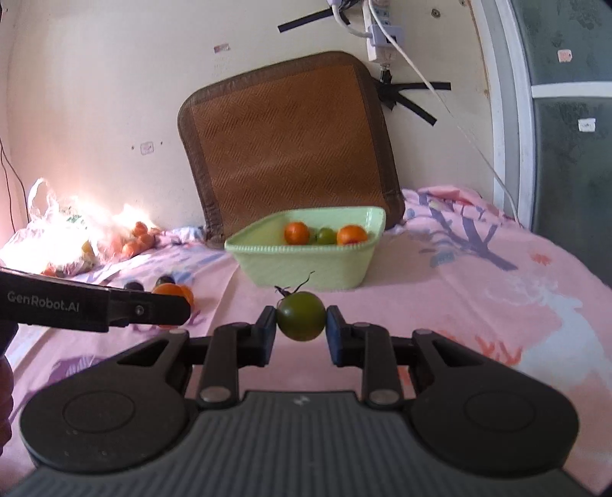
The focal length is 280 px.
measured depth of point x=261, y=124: 49.1 centimeters
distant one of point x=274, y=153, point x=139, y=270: point x=274, y=153
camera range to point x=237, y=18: 42.5 centimeters
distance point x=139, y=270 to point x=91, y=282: 9.5 centimeters
